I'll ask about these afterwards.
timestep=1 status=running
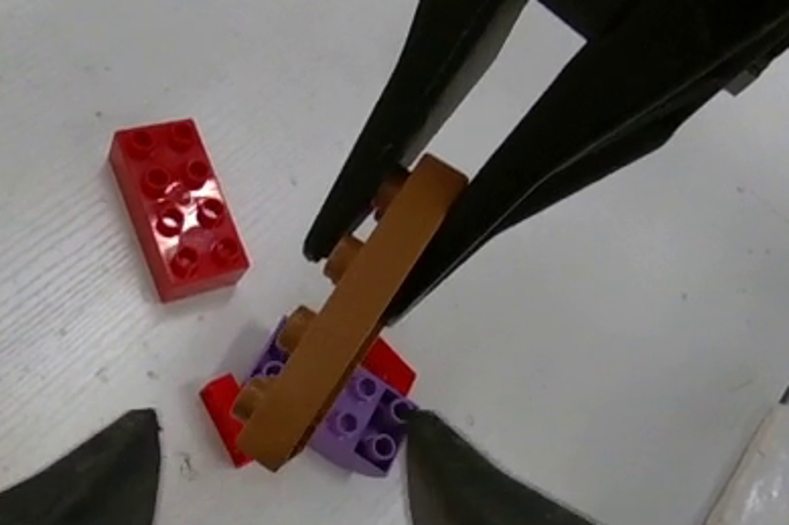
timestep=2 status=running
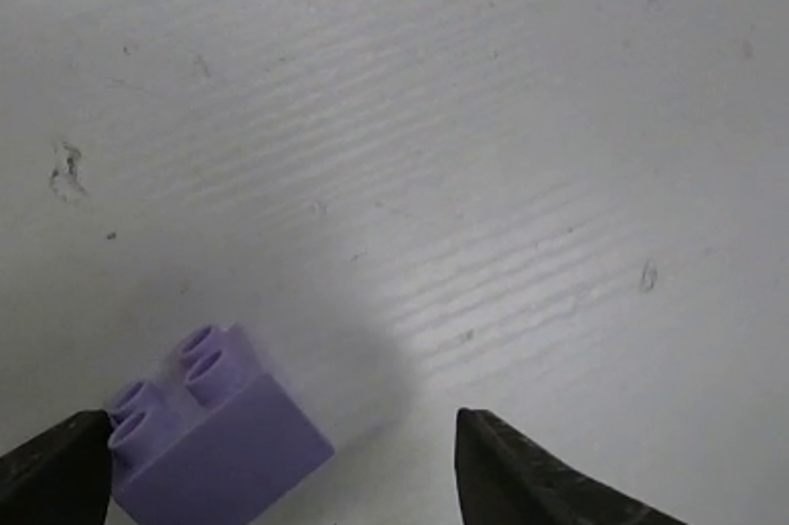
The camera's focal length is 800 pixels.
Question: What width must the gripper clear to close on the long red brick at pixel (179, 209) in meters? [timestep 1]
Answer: 0.034 meters or so.

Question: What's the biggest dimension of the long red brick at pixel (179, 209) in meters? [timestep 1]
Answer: About 0.065 meters, I think.

